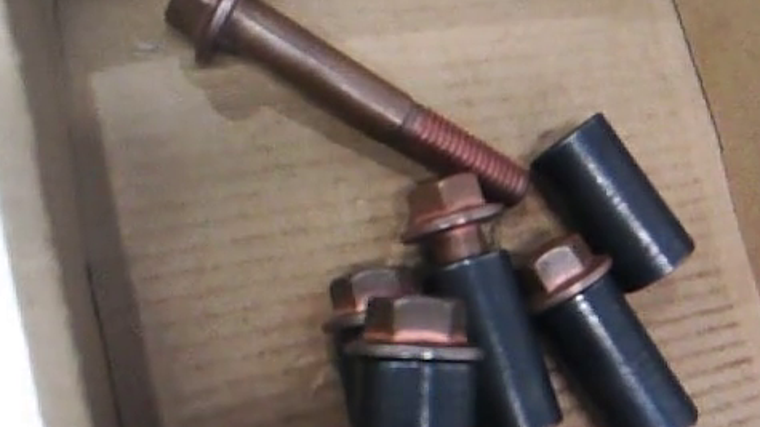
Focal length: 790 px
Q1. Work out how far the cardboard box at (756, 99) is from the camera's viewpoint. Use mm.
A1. 166

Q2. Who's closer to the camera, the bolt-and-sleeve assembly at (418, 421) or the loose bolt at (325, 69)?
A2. bolt-and-sleeve assembly

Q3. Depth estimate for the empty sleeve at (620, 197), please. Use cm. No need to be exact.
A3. 15

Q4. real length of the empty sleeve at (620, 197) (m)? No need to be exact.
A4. 0.03

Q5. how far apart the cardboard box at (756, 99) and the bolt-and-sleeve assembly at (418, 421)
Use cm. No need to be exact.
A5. 11

